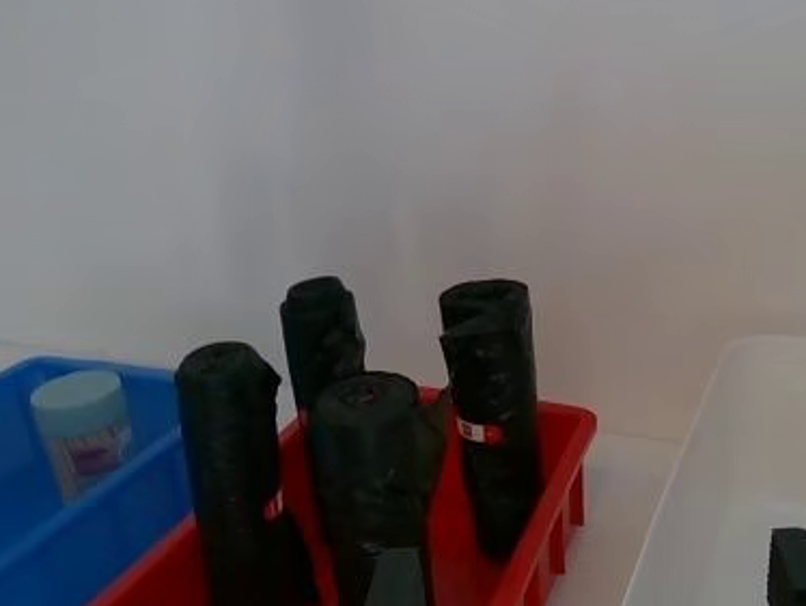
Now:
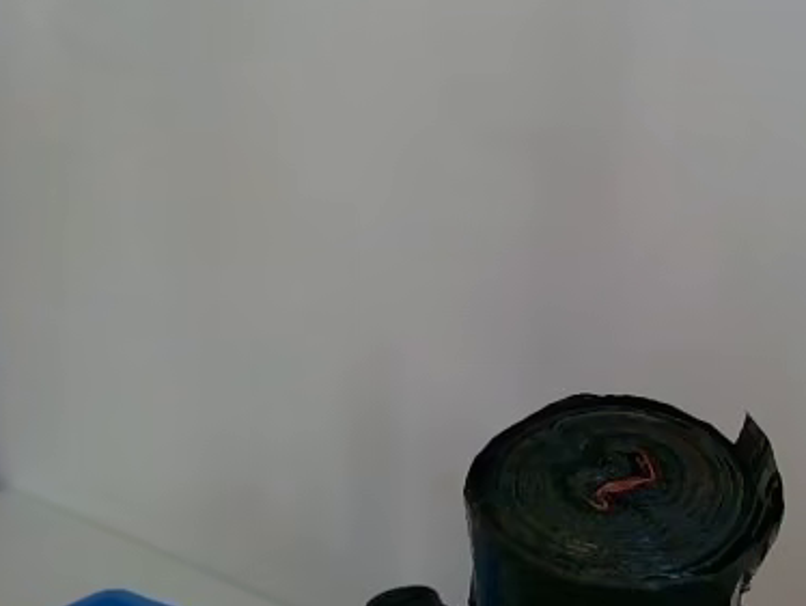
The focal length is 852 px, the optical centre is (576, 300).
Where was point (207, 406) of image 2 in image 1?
[73, 207]
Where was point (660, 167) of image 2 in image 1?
out of view
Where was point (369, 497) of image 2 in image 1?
[246, 260]
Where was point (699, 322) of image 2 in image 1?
[507, 72]
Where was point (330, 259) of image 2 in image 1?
[177, 55]
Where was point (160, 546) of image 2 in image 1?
[46, 345]
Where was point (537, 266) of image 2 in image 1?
[370, 40]
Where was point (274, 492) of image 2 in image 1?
[155, 274]
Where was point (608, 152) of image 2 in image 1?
out of view
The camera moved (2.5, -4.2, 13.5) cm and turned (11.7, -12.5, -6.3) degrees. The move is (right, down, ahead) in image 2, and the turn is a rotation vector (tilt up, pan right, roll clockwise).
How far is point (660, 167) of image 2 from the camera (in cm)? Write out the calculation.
Match in image 1: out of view, so can't triangulate
Estimated depth ~ 43.1 cm
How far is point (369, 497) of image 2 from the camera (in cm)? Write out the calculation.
Match in image 1: (246, 260)
Lens distortion: small
With the camera's turn undone = (246, 260) rotated by (-11.7, 12.5, 6.3) degrees = (441, 408)
Parallax in y = 408 - 497 = -89 px
Pixels from centre = 408 - 300 = 108 px
Depth = (focal length * move down - pixels from centre * move ahead) / parallax = (852 * (-4.2) - 108 * 13.5) / (-89) = (-3578.4 - 1458) / (-89) = -5036.4 / (-89) = 56.6 cm
